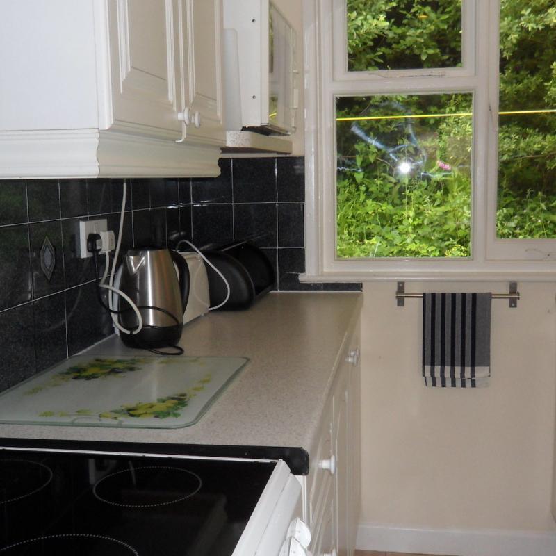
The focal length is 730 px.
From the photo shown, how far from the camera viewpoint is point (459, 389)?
9.02ft

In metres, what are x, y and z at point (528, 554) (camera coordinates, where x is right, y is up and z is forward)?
(0.94, -1.04, 2.76)

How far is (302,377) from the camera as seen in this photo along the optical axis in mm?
1598

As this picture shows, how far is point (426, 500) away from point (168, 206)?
1480mm

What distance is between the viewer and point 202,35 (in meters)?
1.63

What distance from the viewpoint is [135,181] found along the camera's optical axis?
227 cm

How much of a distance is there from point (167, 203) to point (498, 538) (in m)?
1.76

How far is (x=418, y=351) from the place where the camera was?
2.75 metres

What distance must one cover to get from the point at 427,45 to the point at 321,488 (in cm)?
178

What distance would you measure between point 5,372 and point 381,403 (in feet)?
5.34

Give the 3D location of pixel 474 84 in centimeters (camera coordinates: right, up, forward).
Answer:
(70, 69, 263)

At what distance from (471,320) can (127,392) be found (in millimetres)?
1505

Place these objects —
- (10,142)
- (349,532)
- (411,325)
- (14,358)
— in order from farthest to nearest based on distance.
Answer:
1. (411,325)
2. (349,532)
3. (14,358)
4. (10,142)

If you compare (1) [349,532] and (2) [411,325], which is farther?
(2) [411,325]

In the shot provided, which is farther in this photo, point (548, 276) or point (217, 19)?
point (548, 276)

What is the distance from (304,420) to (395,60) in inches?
69.8

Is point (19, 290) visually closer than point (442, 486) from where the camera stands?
Yes

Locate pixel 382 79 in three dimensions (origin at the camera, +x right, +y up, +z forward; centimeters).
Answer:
(38, 73, 269)

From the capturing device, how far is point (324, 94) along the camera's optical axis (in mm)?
2727

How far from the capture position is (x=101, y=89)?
108cm

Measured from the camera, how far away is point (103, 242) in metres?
1.95

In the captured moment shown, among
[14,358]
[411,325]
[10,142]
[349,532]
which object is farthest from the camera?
[411,325]

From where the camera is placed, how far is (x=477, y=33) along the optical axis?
2.61m
